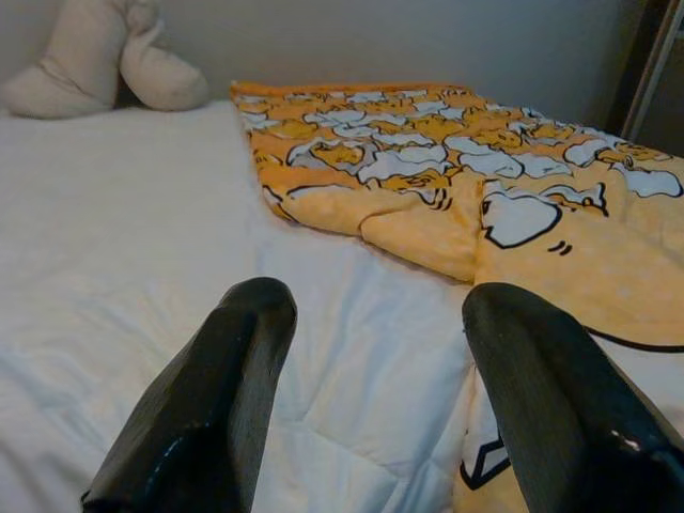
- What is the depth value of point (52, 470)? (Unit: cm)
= 28.3
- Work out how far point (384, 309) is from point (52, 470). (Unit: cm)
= 28.0
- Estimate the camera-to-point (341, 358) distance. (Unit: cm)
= 36.7
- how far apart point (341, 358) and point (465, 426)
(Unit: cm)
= 11.1
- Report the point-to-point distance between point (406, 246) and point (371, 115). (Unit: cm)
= 68.6
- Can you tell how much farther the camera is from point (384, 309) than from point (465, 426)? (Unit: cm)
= 8.5
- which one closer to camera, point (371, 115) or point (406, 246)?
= point (406, 246)
